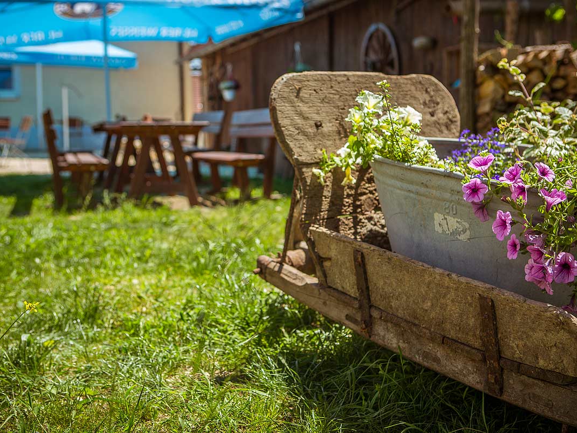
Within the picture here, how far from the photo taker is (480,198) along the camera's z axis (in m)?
1.45

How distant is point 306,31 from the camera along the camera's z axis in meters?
8.84

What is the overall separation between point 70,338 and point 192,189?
3.26m

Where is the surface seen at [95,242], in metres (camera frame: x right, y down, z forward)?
(-1.21, 0.16, 3.70)

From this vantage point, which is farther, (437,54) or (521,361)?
(437,54)

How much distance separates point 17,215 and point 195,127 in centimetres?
174

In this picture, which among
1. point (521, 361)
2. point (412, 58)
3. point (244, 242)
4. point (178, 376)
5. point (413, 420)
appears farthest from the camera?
point (412, 58)

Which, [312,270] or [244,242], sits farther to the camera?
[244,242]

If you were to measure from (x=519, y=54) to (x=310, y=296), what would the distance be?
2995 mm

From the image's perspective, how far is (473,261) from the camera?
1671 millimetres

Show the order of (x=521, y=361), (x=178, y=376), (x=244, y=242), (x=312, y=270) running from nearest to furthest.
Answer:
(x=521, y=361)
(x=178, y=376)
(x=312, y=270)
(x=244, y=242)

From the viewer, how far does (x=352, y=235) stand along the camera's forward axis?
2.25 metres

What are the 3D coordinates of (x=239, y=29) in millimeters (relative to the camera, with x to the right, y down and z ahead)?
(-582, -2232, 7039)

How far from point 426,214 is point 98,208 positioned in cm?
393

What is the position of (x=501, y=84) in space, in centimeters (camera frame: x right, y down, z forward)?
(150, -93, 416)

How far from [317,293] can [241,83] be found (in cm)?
989

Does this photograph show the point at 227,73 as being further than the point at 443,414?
Yes

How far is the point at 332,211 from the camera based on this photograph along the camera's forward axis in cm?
217

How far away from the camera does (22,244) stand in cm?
358

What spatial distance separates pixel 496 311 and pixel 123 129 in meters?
4.48

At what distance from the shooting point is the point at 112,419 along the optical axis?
171 cm

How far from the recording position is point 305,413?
66.9 inches

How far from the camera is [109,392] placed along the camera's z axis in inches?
75.3
